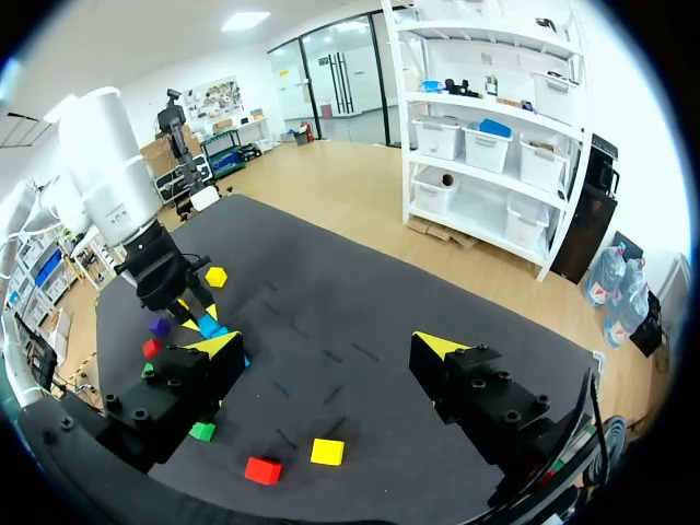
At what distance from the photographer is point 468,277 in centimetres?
124.6

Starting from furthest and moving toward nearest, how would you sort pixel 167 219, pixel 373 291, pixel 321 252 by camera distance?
1. pixel 167 219
2. pixel 321 252
3. pixel 373 291

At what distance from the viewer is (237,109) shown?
11.461 ft

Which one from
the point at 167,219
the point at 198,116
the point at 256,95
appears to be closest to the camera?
the point at 167,219

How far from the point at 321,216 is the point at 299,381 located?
5.960 ft

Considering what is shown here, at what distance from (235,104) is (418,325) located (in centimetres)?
468.3

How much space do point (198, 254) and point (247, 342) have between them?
33.9 centimetres

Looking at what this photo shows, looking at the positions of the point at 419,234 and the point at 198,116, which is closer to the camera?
the point at 419,234

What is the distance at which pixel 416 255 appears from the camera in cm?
147.7

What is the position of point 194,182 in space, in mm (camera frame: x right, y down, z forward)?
(-1530, -787, 2108)

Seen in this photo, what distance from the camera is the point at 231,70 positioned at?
2951 millimetres

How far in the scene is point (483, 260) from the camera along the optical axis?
1309 mm

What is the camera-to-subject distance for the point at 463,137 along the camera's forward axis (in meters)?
1.136

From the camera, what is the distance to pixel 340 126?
371.9cm

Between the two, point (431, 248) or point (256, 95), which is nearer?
point (431, 248)

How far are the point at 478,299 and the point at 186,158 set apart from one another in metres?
2.695

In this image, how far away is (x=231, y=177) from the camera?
334.7 cm

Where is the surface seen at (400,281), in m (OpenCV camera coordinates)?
(0.114, 0.047, 0.381)

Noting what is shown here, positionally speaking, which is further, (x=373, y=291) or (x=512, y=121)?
(x=512, y=121)

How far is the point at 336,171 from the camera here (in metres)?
2.765

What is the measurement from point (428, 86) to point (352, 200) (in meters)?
1.284

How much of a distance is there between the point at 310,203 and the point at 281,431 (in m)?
2.125

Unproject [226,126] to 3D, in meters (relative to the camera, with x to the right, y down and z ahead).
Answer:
(-1.991, -2.376, 3.488)
